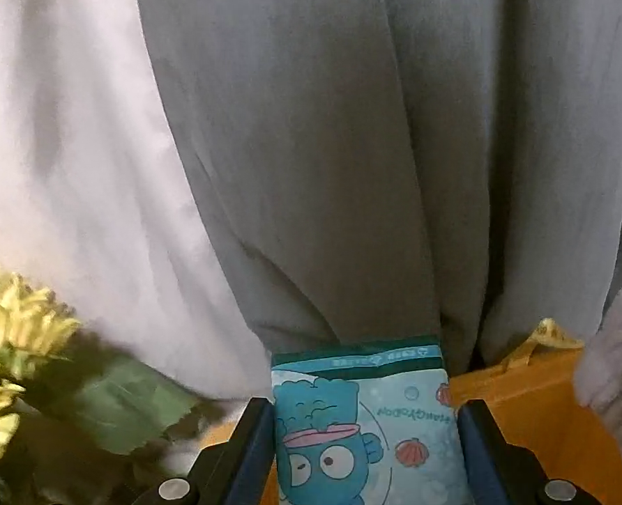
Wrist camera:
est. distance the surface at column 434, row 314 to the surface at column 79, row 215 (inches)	10
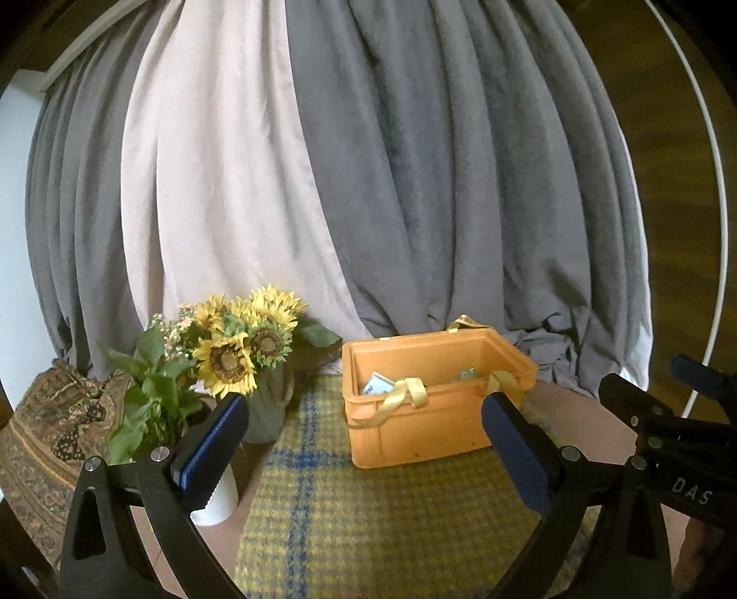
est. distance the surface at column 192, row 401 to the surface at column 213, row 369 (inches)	3
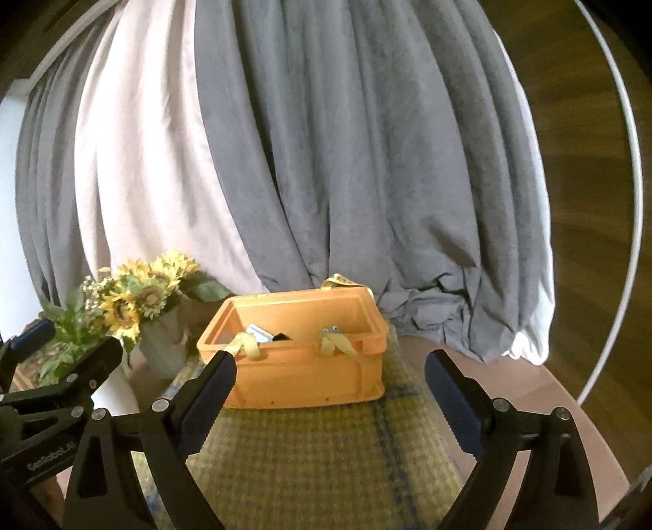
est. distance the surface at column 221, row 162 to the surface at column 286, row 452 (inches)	22
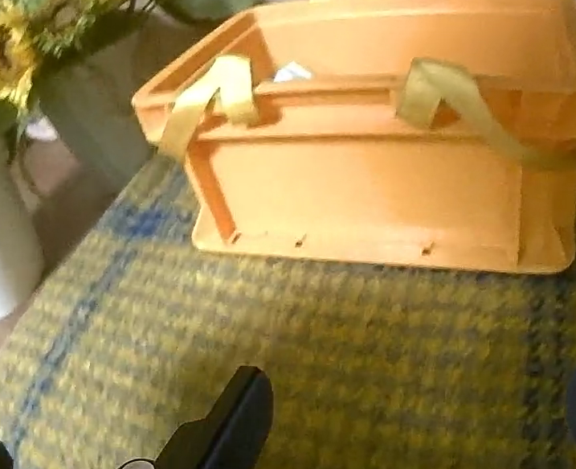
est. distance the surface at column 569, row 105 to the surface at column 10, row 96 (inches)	16
